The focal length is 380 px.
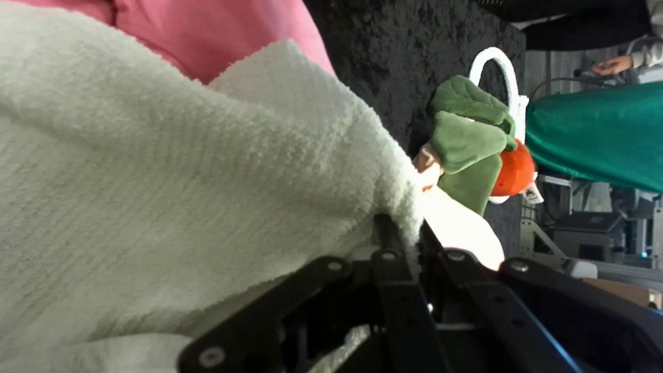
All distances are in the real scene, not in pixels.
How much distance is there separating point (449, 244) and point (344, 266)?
0.858 feet

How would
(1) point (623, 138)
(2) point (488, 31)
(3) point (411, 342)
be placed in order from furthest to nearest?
(1) point (623, 138) > (2) point (488, 31) > (3) point (411, 342)

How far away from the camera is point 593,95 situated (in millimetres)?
2415

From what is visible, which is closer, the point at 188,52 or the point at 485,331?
the point at 485,331

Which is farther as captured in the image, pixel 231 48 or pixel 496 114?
pixel 496 114

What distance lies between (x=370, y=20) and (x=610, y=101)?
2563 mm

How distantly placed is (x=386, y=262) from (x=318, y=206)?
1.64 inches

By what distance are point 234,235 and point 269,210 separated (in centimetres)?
1.7

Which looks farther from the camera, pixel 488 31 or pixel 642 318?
pixel 488 31

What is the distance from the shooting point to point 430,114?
420 mm

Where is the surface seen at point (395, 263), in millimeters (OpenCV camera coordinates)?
(20, 24, 121)

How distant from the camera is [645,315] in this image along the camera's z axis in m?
0.098

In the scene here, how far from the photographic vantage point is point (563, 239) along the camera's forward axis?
113.56 inches

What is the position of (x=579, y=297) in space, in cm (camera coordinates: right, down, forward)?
(6.8, 3.0, 10.5)

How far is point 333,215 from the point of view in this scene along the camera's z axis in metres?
0.155

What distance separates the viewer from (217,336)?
89 mm

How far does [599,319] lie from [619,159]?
2718 mm

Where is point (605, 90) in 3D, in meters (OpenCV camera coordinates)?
(1.710, -0.608, 2.373)

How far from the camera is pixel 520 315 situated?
0.091 metres

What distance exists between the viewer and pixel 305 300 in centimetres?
10.2

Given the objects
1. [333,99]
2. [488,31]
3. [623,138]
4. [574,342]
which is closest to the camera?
[574,342]

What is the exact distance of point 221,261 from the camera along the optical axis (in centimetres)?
15.3

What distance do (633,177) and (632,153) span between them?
150 mm
